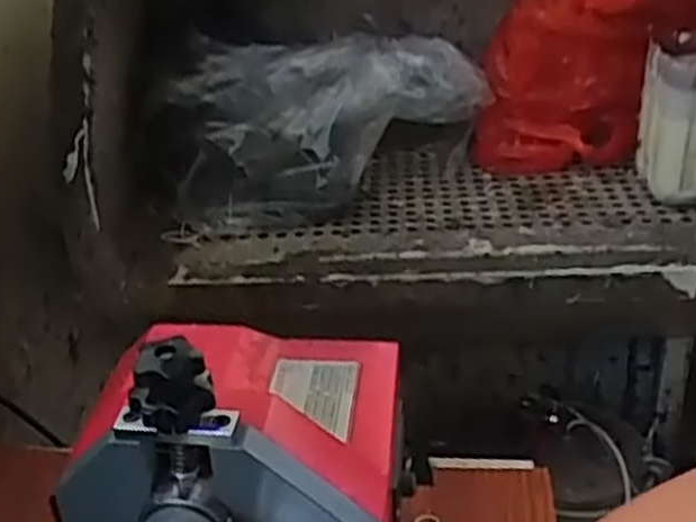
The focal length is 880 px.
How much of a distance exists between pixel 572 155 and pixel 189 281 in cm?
50.7

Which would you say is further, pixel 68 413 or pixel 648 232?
pixel 68 413

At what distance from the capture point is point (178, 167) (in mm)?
1096

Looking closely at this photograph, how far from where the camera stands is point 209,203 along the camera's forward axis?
1109mm

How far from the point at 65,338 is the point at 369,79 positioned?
0.613m

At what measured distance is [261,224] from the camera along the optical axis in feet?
3.599

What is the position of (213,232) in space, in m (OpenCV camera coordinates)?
(-0.170, -0.036, 1.109)

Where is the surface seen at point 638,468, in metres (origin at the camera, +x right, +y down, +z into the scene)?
(0.419, 0.300, 1.298)

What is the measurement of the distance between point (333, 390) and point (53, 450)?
385 millimetres

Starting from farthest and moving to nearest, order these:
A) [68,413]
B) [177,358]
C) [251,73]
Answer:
1. [68,413]
2. [251,73]
3. [177,358]

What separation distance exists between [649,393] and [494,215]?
0.680m

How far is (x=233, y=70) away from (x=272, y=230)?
23.9 cm

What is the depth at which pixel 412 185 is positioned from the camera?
1.207 meters

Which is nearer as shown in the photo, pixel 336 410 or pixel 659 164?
pixel 336 410

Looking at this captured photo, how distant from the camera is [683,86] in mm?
992

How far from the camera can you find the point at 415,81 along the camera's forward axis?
1.084m

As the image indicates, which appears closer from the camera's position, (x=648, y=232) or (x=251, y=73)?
(x=648, y=232)

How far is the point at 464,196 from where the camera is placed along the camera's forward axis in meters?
1.191

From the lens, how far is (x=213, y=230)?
1.111 m

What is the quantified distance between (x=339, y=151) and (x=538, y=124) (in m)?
0.257

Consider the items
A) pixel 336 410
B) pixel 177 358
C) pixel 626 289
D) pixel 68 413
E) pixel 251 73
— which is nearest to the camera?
pixel 177 358

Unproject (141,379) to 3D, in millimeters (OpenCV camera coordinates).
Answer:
(-112, 64, 472)

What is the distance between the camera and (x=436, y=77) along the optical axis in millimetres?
1043
